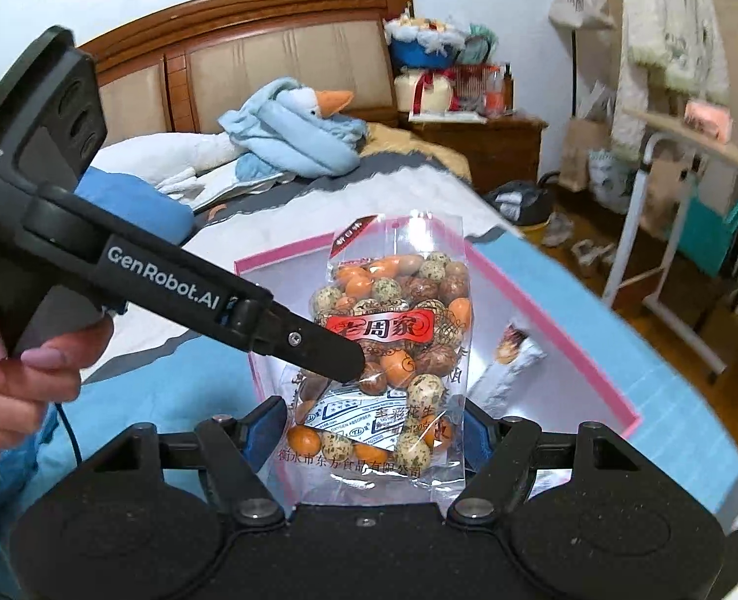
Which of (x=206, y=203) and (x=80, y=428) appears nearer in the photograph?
(x=80, y=428)

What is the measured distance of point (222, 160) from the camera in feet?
2.768

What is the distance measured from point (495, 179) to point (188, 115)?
989 mm

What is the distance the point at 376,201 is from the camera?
2.283 feet

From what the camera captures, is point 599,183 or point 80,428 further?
point 599,183

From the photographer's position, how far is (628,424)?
0.173 meters

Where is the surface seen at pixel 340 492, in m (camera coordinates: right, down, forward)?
(-0.011, 0.073, 0.126)

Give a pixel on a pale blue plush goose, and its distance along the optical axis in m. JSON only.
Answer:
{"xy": [297, 130], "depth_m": 0.774}

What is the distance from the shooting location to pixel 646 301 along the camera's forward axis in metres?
0.954

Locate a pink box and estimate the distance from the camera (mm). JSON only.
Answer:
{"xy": [556, 332], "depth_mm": 233}

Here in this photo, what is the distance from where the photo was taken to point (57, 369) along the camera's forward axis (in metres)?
0.111

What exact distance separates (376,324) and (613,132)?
4.157 ft

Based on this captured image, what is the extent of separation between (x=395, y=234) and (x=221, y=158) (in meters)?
0.801

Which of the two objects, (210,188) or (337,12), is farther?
(337,12)

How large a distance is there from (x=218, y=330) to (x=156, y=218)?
64.8 centimetres

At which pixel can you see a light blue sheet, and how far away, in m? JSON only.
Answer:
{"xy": [183, 396], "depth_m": 0.351}

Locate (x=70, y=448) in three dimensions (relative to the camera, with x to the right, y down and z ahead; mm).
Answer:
(-347, 166, 293)

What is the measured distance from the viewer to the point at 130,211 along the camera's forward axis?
1.896 feet

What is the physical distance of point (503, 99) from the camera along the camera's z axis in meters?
1.003

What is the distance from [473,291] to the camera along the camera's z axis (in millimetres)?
325
